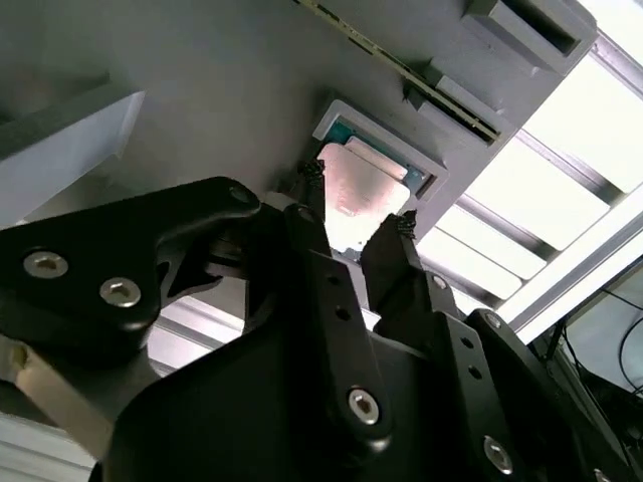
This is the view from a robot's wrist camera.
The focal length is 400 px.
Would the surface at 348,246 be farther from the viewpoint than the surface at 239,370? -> yes
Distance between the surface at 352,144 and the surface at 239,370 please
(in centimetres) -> 11.6 cm
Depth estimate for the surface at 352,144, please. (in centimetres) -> 16.2 cm
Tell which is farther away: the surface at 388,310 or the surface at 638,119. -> the surface at 638,119
